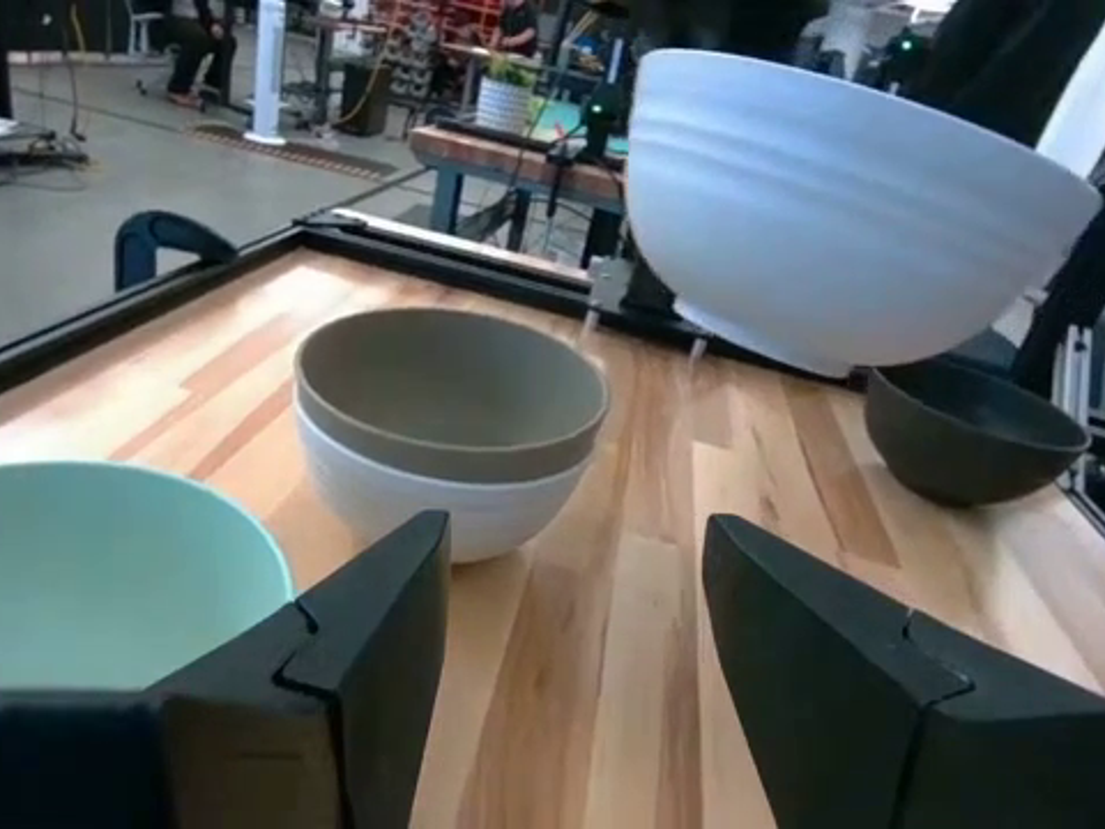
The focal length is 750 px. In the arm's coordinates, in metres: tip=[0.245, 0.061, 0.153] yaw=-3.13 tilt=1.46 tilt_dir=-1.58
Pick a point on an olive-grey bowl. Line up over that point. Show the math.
Olive-grey bowl: at (450, 385)
Where the gripper would land: below the picture
Gap right in the picture ≈ -0.033 m
Gap up in the picture ≈ 0.300 m
Picture right, in the arm's axes = (cos(yaw), sin(yaw)) = (cos(-3.13), sin(-3.13)) = (-1.000, -0.012)
Picture up, in the arm's axes = (-sin(yaw), cos(yaw)) = (0.012, -1.000)
Move = gap right · picture right + gap up · picture up = -0.033 · (-1.000, -0.012) + 0.300 · (0.012, -1.000) = (0.037, -0.300) m
New position = tip + move = (0.245, 0.061) + (0.037, -0.300) = (0.282, -0.239) m
Distance to move = √(0.037² + (-0.300)²) = 0.302 m
Already lined up (within 0.02 m)? 0.302 ≥ 0.02, so no
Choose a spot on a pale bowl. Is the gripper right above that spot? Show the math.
Pale bowl: at (445, 489)
Where the gripper would land: below the picture
Gap right in the picture ≈ -0.024 m
Gap up in the picture ≈ 0.175 m
Picture right, in the arm's axes = (cos(yaw), sin(yaw)) = (cos(-3.13), sin(-3.13)) = (-1.000, -0.012)
Picture up, in the arm's axes = (-sin(yaw), cos(yaw)) = (0.012, -1.000)
Move = gap right · picture right + gap up · picture up = -0.024 · (-1.000, -0.012) + 0.175 · (0.012, -1.000) = (0.026, -0.175) m
New position = tip + move = (0.245, 0.061) + (0.026, -0.175) = (0.271, -0.114) m
Distance to move = √(0.026² + (-0.175)²) = 0.177 m
Lined up (within 0.02 m)? 0.177 ≥ 0.02, so no
